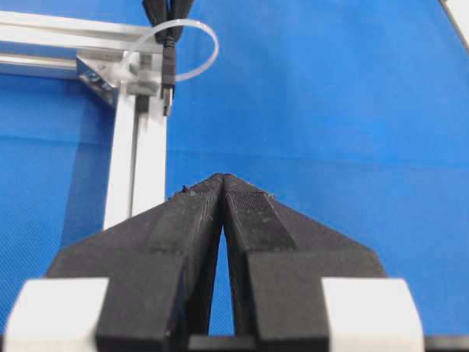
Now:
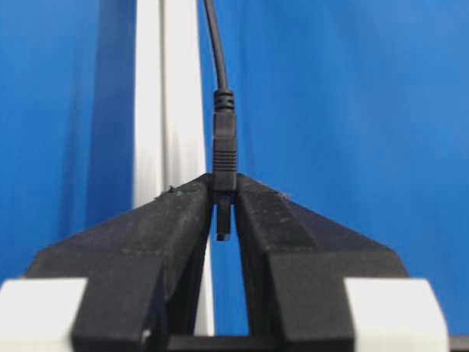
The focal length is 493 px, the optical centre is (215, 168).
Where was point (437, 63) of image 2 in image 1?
[411, 256]
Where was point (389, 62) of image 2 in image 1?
hidden
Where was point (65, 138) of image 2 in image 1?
hidden
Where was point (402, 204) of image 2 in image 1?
out of view
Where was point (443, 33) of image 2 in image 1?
[416, 223]
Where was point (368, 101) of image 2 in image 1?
hidden
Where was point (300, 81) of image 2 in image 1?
hidden
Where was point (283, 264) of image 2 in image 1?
on the gripper
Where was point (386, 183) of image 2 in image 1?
out of view
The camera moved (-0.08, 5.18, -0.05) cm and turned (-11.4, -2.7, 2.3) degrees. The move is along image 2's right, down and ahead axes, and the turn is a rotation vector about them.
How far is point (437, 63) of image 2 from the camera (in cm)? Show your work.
In image 1: (411, 256)
Lens distortion: small
With the camera's turn undone = (411, 256) rotated by (11.4, 2.7, -2.3) degrees = (437, 149)
Shift in y = 149 - 63 = 86 px
Pixels from centre = 149 - 168 = -19 px
Depth = (focal length × move down - pixels from centre × move ahead) / shift = (493 × 5.18 - (-19) × (-0.05)) / 86 = (2553.74 - 0.95) / 86 = 2552.79 / 86 = 29.7 cm
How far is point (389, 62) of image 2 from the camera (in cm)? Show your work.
In image 1: hidden, so can't triangulate
Estimated depth ≈ 28.5 cm
